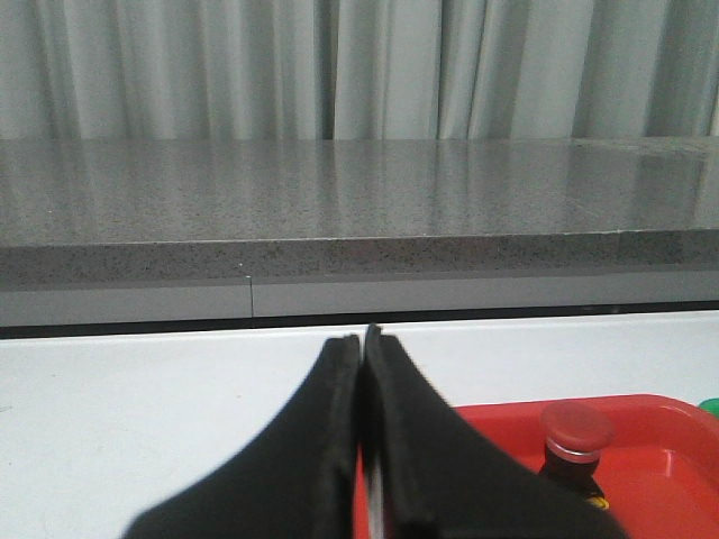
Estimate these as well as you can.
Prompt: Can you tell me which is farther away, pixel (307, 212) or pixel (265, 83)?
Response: pixel (265, 83)

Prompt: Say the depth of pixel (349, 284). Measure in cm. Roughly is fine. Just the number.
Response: 57

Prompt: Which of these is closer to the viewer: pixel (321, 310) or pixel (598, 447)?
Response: pixel (598, 447)

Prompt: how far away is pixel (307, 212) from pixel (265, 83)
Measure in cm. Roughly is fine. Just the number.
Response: 49

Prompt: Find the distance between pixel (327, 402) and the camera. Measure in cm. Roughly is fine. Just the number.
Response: 9

